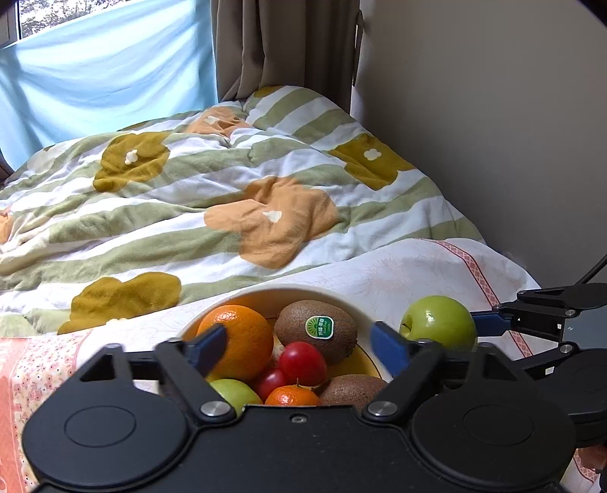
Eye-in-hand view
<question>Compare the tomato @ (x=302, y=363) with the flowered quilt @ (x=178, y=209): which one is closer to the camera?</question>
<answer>The tomato</answer>
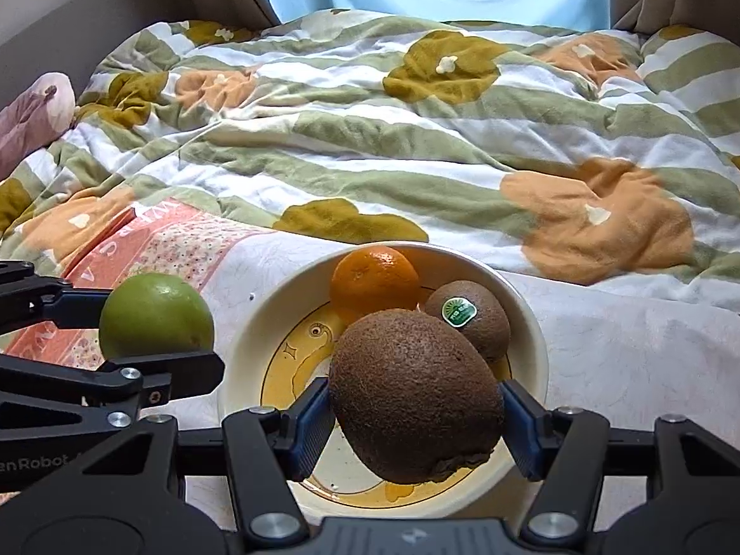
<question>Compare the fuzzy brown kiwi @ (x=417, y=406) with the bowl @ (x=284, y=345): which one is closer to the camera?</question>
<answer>The fuzzy brown kiwi</answer>
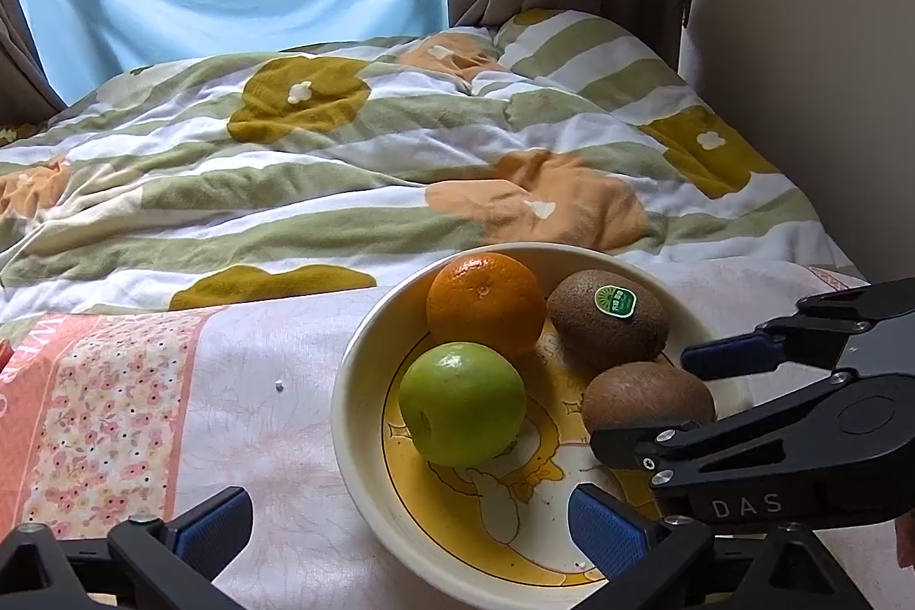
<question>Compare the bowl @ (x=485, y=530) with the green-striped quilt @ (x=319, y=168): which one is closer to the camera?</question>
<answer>The bowl</answer>
